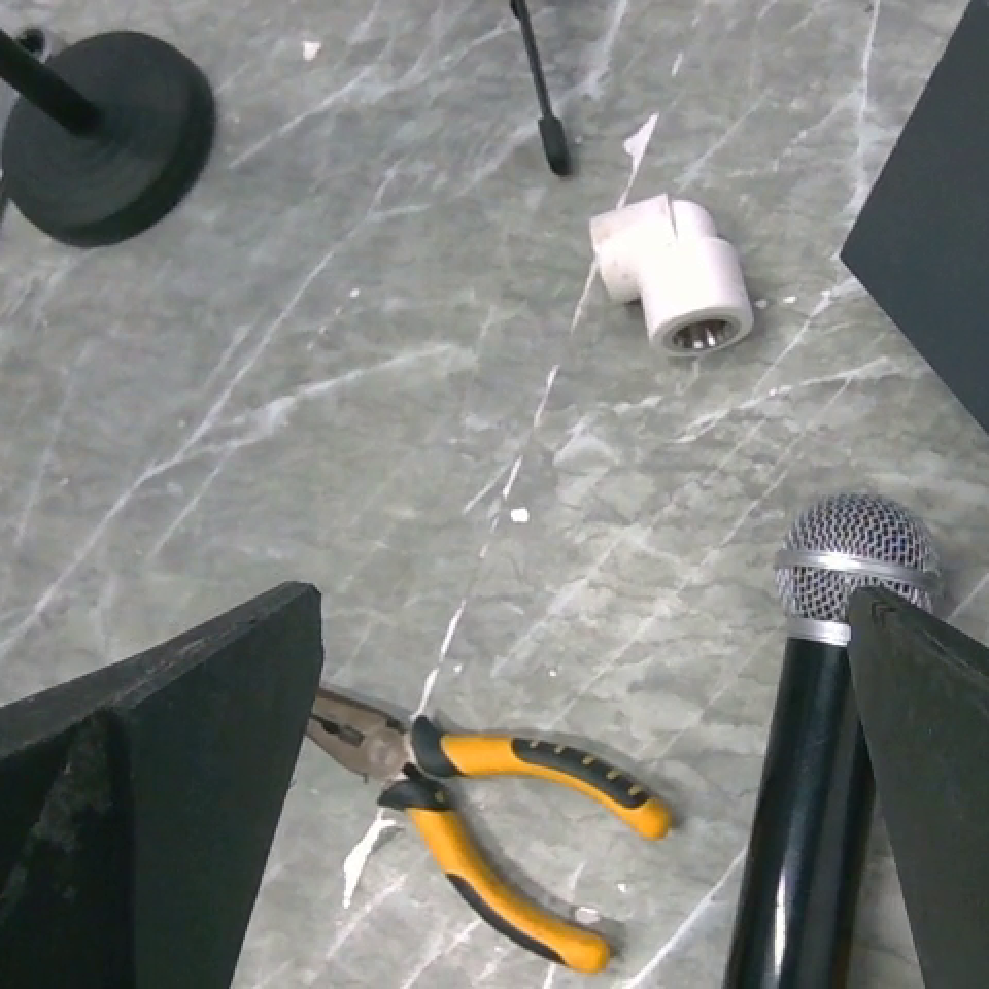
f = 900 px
Q: Which horizontal direction in the camera image points from the microphone at [862, 544] toward the orange-handled pliers at [388, 751]: left or right?
A: left
Q: Which edge of the image, right or left, is the gripper closer to than the orange-handled pliers at [388, 751] is?
A: right
Q: To spot the microphone at [862, 544] near the beginning of an edge-to-edge sweep of the photo, should the sweep begin at the right or left edge?
A: right
